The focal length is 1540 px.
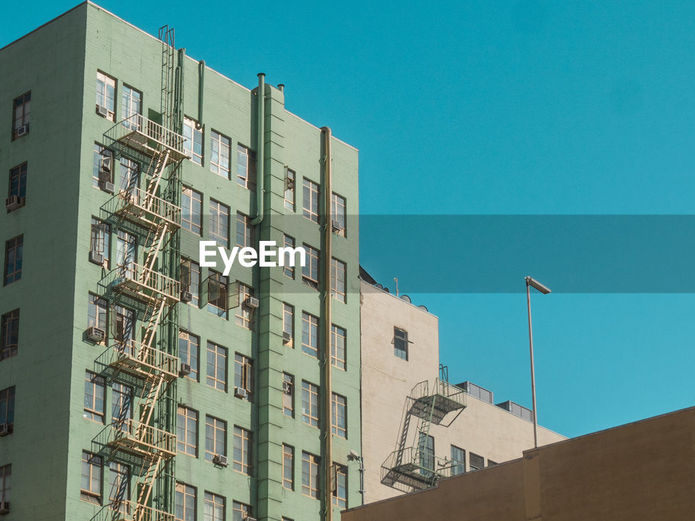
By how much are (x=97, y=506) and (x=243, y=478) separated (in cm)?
1005

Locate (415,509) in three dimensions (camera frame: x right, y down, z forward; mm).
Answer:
(2453, 9040, 56073)

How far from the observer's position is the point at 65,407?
7065cm

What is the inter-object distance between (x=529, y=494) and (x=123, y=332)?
2900cm

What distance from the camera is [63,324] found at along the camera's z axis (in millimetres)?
72503

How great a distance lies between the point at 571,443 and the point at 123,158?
113ft

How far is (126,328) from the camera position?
75.5 metres

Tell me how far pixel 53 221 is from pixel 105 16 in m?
11.5

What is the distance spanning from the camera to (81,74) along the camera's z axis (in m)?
76.9

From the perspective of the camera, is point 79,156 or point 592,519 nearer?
point 592,519

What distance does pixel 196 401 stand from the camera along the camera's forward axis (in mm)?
77393

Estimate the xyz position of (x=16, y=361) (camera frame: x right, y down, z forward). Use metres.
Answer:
(-15.82, 4.84, 73.46)

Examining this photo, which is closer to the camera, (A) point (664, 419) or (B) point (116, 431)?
(A) point (664, 419)

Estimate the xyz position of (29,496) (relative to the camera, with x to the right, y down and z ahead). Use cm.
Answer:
(-1447, 1078, 7008)

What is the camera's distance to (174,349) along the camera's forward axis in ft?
252

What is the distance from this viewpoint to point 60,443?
70.1 metres

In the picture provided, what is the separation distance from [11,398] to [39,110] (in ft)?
49.4

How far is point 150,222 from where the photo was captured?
77.3 m

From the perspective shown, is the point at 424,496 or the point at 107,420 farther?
the point at 107,420

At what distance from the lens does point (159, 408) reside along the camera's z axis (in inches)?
2977

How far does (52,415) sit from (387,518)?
68.1 feet
